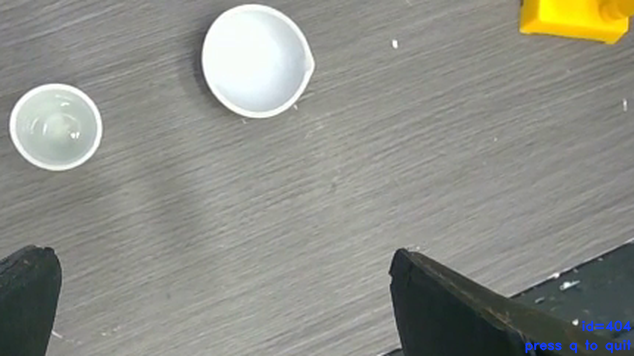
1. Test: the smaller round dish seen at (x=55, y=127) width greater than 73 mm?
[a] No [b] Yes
a
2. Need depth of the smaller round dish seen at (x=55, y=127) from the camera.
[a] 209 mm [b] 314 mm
b
